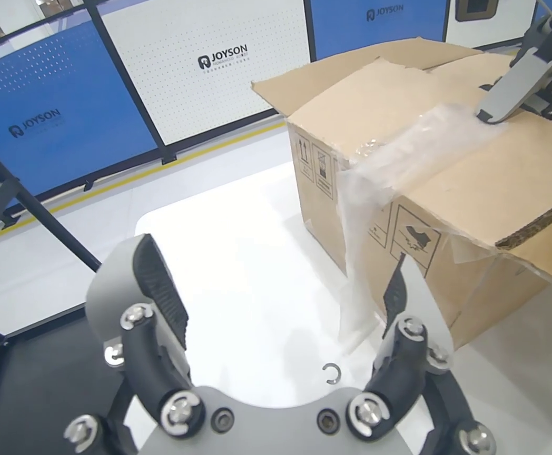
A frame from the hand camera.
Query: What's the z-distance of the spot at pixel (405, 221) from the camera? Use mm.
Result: 163mm.
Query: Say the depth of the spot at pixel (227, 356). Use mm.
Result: 260mm.
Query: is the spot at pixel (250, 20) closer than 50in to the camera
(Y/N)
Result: N.
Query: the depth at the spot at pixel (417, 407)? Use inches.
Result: 7.7in.
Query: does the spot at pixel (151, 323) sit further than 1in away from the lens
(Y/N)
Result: Y.
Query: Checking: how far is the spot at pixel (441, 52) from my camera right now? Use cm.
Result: 33.8cm.
